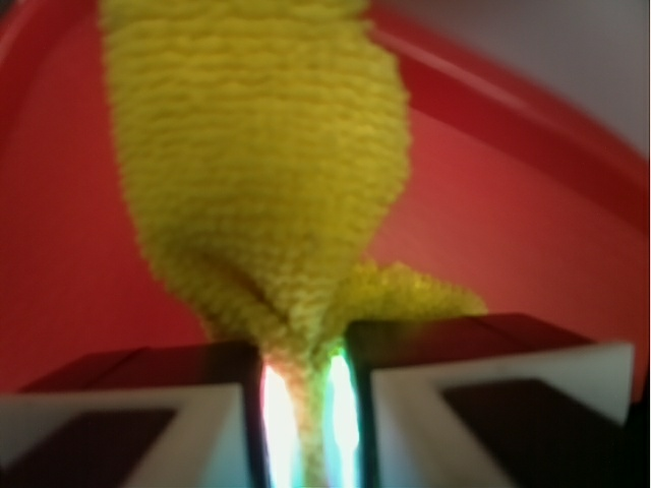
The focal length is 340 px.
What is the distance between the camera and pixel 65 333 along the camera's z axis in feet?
0.372

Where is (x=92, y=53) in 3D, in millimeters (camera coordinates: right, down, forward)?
(-78, -71, 113)

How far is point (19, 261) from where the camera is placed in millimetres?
113

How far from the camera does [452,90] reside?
0.107 metres

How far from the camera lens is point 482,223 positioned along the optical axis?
0.379ft

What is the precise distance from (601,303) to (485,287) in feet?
0.158

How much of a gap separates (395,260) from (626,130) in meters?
0.104

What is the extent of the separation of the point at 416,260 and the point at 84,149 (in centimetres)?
12.2

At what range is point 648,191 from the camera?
108mm

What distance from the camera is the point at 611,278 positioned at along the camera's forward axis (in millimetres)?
117

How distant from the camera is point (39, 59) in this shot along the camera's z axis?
0.110 metres

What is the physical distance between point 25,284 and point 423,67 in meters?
0.156

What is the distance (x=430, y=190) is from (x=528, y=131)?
0.038m

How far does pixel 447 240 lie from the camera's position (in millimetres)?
115

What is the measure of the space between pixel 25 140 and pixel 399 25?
0.445 ft

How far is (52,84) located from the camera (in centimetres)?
11.3

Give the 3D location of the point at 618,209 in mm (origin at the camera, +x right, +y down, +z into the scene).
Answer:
(116, -15, 115)

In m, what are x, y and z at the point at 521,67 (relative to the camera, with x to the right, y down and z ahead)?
(0.077, -0.066, 0.114)
